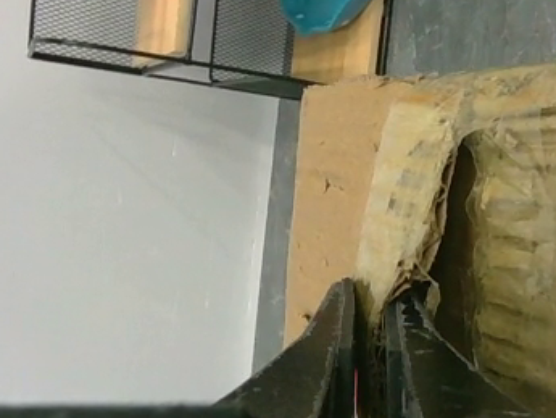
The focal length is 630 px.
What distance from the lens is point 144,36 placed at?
0.548 metres

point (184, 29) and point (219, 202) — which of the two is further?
point (219, 202)

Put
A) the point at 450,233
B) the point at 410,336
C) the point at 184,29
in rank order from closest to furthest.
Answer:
the point at 410,336 → the point at 450,233 → the point at 184,29

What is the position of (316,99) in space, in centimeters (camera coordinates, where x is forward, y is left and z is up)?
(19.1, -1.2, 3.3)

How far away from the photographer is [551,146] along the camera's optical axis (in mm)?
105

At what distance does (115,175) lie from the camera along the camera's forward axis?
26.90 inches

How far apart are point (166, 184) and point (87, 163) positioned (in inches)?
3.17

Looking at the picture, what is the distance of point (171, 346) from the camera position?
0.726 metres

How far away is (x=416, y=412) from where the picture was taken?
7.2cm

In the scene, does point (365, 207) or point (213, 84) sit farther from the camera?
point (213, 84)

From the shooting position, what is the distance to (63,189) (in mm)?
667

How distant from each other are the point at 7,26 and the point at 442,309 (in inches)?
23.91

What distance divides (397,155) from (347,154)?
3.3 centimetres

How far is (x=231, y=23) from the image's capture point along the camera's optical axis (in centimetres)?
68.4

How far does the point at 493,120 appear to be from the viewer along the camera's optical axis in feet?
0.376

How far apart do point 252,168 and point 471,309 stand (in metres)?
0.621

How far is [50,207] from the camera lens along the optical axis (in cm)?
66.4

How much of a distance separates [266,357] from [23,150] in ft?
1.060

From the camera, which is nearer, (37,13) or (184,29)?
(184,29)

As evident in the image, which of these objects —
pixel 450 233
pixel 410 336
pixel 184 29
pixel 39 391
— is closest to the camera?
pixel 410 336

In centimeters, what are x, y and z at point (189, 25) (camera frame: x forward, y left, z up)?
(45.5, 6.0, 12.8)

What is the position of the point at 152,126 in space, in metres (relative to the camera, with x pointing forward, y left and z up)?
(0.691, 0.128, 0.086)
